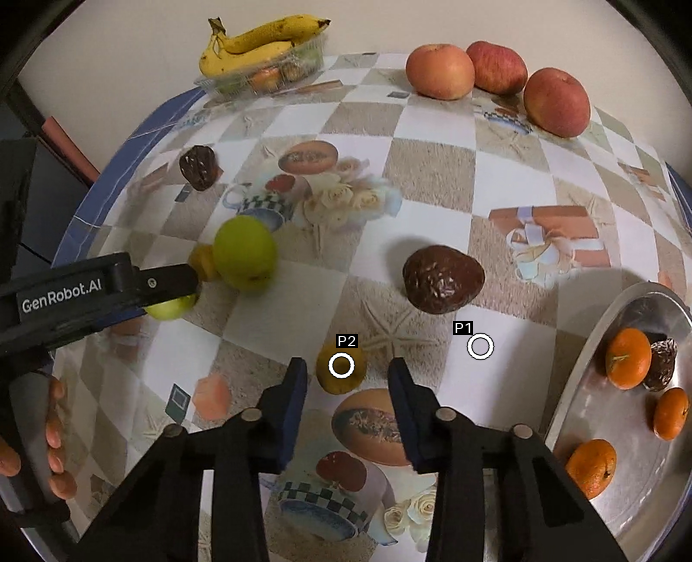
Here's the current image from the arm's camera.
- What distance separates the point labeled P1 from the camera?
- 12.9 centimetres
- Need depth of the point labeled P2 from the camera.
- 11.9 centimetres
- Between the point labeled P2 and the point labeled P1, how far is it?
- 7.7 centimetres
